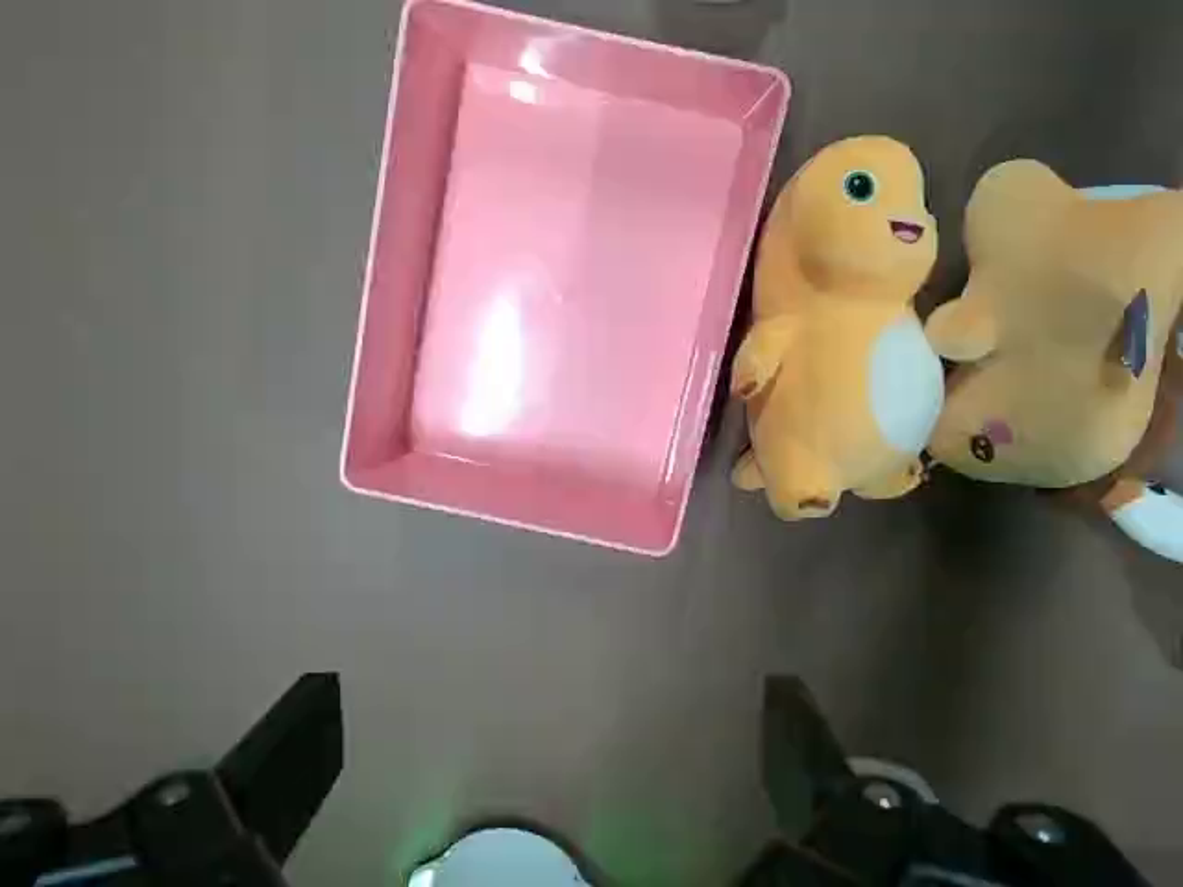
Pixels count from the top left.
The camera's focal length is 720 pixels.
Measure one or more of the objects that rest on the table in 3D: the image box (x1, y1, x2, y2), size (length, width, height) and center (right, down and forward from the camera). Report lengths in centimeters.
yellow dinosaur plush toy: [732, 137, 943, 519]; [23.4, 13.1, 12.4]; [16.0, -7.8, 49.9] cm

